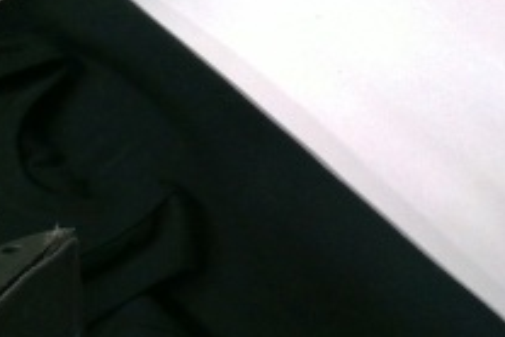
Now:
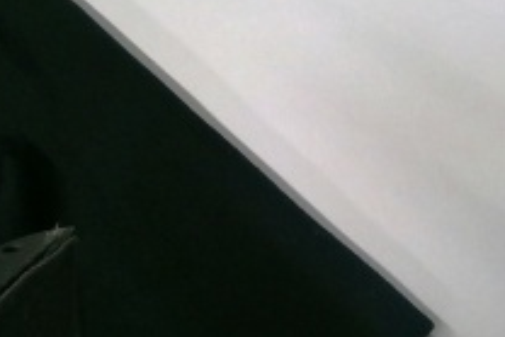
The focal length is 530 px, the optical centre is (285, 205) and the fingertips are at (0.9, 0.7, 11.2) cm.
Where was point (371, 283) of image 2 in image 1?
[478, 312]
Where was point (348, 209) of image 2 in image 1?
[456, 254]
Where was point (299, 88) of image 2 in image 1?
[409, 154]
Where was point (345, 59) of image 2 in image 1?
[448, 132]
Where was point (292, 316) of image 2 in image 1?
[414, 336]
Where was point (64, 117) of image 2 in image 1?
[212, 166]
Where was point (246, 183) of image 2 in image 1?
[370, 227]
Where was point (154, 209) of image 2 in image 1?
[294, 244]
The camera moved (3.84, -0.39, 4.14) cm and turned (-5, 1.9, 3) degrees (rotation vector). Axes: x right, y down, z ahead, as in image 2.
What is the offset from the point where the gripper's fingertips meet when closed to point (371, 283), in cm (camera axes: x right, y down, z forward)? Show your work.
Same point in image 1: (478, 312)
Lens distortion: small
Without the rotation = (478, 312) rotated by (5, -1.9, -3) degrees = (460, 254)
Disparity in x = 460 - 371 = 89 px
Pixels from centre = 460 - 285 = 175 px
Depth = (focal length * move right - pixels from centre * move ahead) / disparity = (530 * 3.84 - 175 * 4.14) / 89 = (2035.2 - 724.5) / 89 = 1310.7 / 89 = 14.7 cm
Right of the camera = (x - centre x) * depth / focal length = (371 - 285) * 14.7 / 530 = 2.4 cm
Down from the camera = (y - centre y) * depth / focal length = (283 - 205) * 14.7 / 530 = 2.2 cm
From the fingertips = (right, down, depth) - fingertips = (2.4, 2.2, 14.7) - (0.9, 0.7, 11.2) = (1.5, 1.5, 3.5) cm
Between the fingers? no
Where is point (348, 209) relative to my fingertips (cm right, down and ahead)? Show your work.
Same point in image 1: (456, 254)
Lens distortion: small
Without the rotation = (456, 254) rotated by (5, -1.9, -3) degrees = (437, 199)
Disparity in x = 437 - 348 = 89 px
Pixels from centre = 437 - 285 = 152 px
Depth = (focal length * move right - pixels from centre * move ahead) / disparity = (530 * 3.84 - 152 * 4.14) / 89 = (2035.2 - 629.28) / 89 = 1405.92 / 89 = 15.8 cm
Right of the camera = (x - centre x) * depth / focal length = (348 - 285) * 15.8 / 530 = 1.9 cm
Down from the camera = (y - centre y) * depth / focal length = (209 - 205) * 15.8 / 530 = 0.1 cm
From the fingertips = (right, down, depth) - fingertips = (1.9, 0.1, 15.8) - (0.9, 0.7, 11.2) = (1.0, -0.6, 4.6) cm
Between the fingers? no
